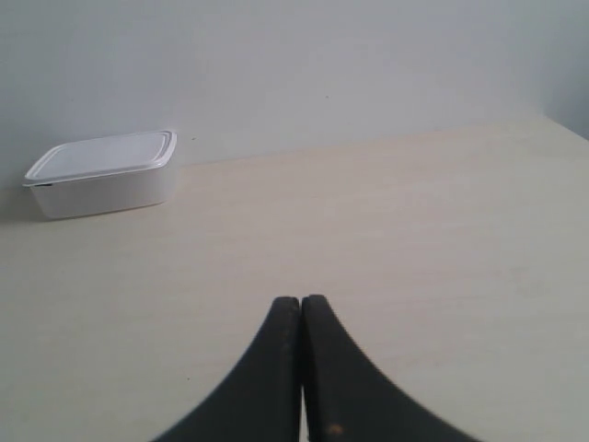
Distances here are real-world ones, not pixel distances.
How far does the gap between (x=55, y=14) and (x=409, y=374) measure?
0.602 metres

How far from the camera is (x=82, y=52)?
62.4cm

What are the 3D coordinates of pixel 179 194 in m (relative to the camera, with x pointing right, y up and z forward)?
(-0.159, 0.013, 0.631)

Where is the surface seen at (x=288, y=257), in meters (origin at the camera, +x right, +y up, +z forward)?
(-0.005, -0.056, 0.472)

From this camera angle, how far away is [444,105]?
69.4cm

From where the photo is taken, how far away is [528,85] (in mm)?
685

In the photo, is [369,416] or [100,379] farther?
[100,379]

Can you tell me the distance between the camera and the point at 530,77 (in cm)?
67.9

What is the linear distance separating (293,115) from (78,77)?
1.009 ft

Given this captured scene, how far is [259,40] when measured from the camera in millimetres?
626

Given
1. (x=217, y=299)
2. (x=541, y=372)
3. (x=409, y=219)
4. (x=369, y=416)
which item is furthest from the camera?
(x=409, y=219)

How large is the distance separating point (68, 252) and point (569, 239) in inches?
21.10

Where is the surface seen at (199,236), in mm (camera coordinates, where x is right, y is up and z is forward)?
(-110, -38, 532)

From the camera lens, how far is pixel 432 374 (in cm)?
32.6

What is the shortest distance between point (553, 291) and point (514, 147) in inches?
12.12

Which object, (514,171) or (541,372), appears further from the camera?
(514,171)

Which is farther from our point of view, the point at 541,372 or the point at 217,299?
the point at 217,299

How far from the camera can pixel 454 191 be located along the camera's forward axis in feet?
1.800

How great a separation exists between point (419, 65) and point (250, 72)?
24.2cm

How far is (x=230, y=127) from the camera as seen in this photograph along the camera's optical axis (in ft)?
2.280

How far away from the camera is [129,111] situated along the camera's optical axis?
26.53 inches

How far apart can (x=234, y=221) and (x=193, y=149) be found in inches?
8.22

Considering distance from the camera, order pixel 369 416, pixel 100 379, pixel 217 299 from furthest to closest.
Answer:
pixel 217 299
pixel 100 379
pixel 369 416
